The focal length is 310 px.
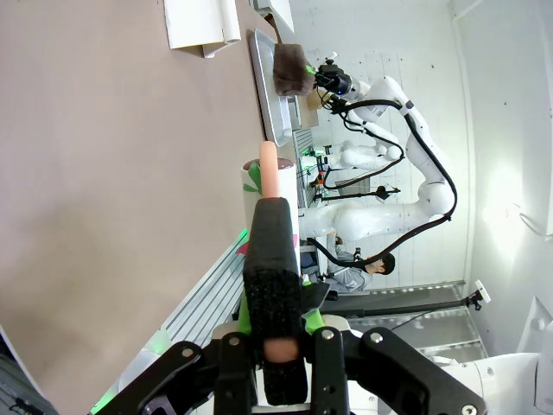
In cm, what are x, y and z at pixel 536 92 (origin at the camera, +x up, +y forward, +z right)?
(108.0, 180.3, 209.4)

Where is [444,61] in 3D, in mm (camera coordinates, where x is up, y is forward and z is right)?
(2183, 3433, 2185)

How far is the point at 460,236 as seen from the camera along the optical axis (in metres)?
4.070

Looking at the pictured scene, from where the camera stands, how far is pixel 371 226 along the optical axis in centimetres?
106.8

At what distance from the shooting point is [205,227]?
0.495 meters

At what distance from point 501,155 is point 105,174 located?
11.705ft

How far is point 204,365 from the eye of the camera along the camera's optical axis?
0.099 m

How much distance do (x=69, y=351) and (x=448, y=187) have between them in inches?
40.70

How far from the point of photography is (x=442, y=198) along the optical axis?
923 millimetres

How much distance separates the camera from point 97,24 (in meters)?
0.249

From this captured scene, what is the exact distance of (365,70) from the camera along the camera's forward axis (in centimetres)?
374.6

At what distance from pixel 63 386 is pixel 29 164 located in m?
0.190

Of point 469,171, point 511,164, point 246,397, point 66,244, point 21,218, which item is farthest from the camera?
point 469,171

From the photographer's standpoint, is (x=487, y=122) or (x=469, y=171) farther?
(x=469, y=171)

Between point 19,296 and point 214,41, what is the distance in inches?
16.86

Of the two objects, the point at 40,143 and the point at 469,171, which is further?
the point at 469,171

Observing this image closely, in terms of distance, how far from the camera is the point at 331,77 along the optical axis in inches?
35.03

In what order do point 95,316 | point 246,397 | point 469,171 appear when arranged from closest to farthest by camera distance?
point 246,397, point 95,316, point 469,171

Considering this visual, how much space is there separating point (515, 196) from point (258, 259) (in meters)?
3.339

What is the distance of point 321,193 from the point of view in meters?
2.849

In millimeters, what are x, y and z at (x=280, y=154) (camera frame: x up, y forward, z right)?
(229, 1013, -7)

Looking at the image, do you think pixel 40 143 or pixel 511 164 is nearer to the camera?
pixel 40 143

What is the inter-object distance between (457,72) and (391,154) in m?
2.490
